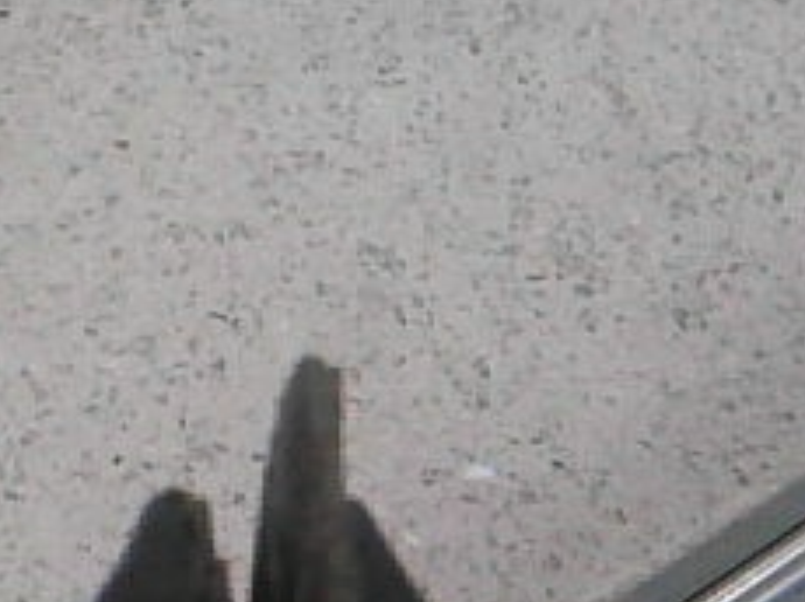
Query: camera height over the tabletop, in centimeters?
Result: The camera is at 28.1 centimeters.
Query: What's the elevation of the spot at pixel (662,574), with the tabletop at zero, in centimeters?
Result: Its height is 0.0 centimeters.
